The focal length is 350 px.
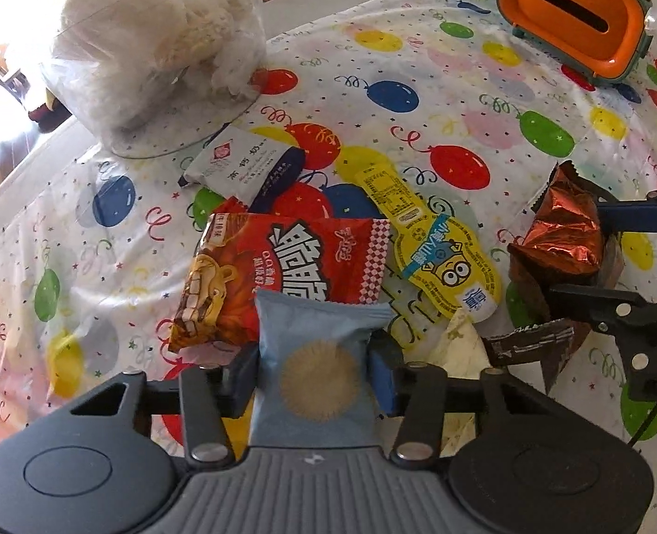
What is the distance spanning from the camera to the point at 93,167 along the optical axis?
266 millimetres

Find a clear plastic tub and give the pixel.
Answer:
[158,48]

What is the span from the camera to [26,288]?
0.217 meters

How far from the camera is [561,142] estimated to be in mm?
243

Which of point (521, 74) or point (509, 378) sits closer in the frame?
point (509, 378)

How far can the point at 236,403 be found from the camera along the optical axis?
0.319 ft

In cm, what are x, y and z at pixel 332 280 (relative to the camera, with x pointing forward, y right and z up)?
(17.5, 0.2, -0.7)

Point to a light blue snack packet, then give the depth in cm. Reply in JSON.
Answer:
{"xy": [317, 360], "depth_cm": 13.4}

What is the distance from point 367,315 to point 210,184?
0.147m

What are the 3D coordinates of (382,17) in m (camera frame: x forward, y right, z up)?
(0.342, 0.069, 0.301)

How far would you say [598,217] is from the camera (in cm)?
14.8

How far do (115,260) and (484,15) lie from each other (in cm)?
51.2

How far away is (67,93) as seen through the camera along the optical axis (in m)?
0.202

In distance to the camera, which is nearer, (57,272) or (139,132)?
(57,272)

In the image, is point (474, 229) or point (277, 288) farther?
point (474, 229)

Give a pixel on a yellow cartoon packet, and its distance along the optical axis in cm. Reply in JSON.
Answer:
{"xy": [437, 244], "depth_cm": 20.1}

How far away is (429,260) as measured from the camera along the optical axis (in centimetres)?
19.7

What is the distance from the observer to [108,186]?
0.829ft

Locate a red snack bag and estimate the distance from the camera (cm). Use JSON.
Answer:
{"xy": [283, 272], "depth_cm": 17.6}

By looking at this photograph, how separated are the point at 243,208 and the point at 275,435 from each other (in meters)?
0.141

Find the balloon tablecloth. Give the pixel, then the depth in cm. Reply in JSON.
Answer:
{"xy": [456, 108], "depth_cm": 26.3}

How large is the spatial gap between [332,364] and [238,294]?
65 millimetres
